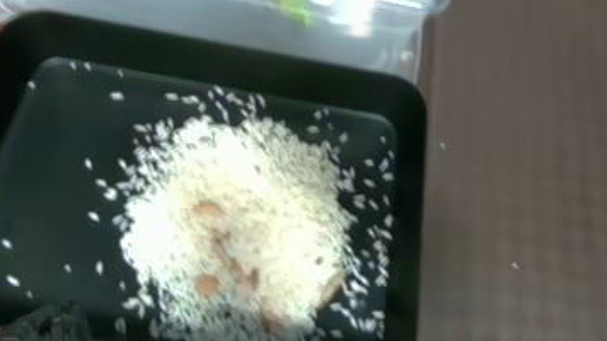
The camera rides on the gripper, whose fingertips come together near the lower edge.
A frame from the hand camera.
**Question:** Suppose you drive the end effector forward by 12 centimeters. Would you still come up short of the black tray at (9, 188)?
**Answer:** Yes.

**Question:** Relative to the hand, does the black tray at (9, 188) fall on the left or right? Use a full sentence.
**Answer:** To reach the black tray at (9, 188), the hand has to go left.

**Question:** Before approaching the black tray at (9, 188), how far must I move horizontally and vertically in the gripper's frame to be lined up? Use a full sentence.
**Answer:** The in-plane displacement from the gripper axis to the black tray at (9, 188) amounts to 20.3 centimeters left and 10.3 centimeters down.

